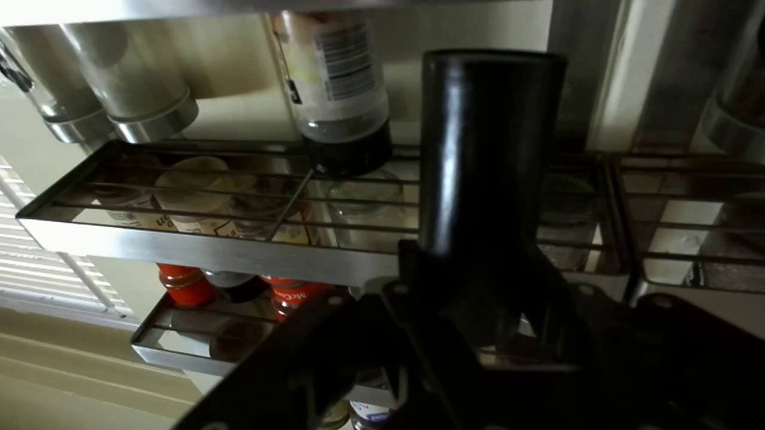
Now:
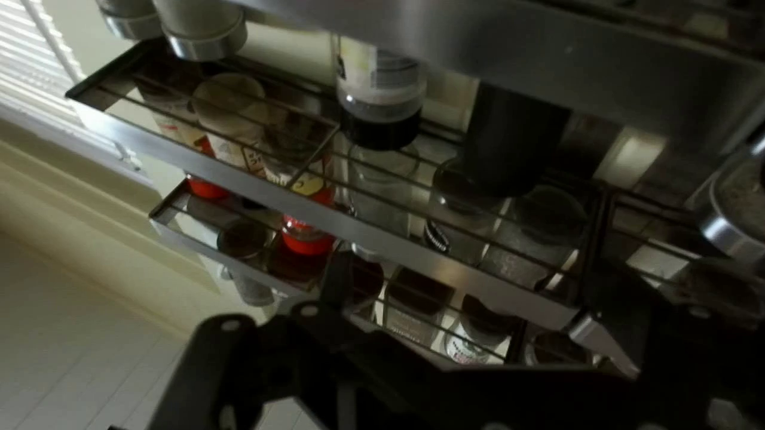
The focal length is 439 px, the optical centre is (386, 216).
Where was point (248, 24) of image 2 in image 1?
[199, 101]
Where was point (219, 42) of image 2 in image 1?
[168, 117]
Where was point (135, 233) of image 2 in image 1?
[131, 388]
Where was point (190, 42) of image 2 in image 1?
[138, 123]
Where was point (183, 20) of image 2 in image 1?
[127, 102]
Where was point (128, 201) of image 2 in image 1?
[119, 356]
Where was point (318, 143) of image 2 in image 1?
[292, 194]
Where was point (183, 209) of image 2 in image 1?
[168, 327]
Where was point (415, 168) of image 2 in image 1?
[399, 191]
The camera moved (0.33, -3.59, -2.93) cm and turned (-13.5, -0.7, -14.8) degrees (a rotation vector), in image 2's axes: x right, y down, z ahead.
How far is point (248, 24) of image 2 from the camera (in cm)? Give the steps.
Same point in image 1: (199, 101)
Lens distortion: small
Without the rotation = (199, 101) rotated by (13.5, 0.7, 14.8) degrees = (238, -68)
Disparity in y = -68 - 24 = -92 px
Pixels from centre = -68 - 216 = -284 px
Depth = (focal length * move down - pixels from centre * move ahead) / disparity = (439 * (-3.59) - (-284) * (-2.93)) / (-92) = (-1576.01 - 832.12) / (-92) = -2408.13 / (-92) = 26.2 cm
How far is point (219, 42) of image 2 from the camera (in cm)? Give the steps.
Same point in image 1: (168, 117)
Lens distortion: small
Without the rotation = (168, 117) rotated by (13.5, 0.7, 14.8) degrees = (202, -57)
Disparity in y = -57 - 42 = -99 px
Pixels from centre = -57 - 216 = -273 px
Depth = (focal length * move down - pixels from centre * move ahead) / disparity = (439 * (-3.59) - (-273) * (-2.93)) / (-99) = (-1576.01 - 799.89) / (-99) = -2375.9 / (-99) = 24.0 cm
